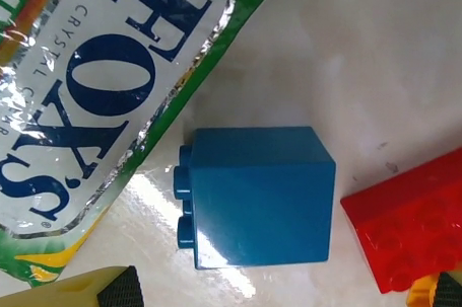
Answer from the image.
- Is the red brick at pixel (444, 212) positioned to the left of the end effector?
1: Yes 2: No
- 2
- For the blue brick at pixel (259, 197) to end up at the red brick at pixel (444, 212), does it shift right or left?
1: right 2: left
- 1
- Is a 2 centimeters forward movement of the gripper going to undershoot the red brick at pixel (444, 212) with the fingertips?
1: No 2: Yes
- 2
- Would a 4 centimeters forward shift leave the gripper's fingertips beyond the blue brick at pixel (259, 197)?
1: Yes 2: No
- 1
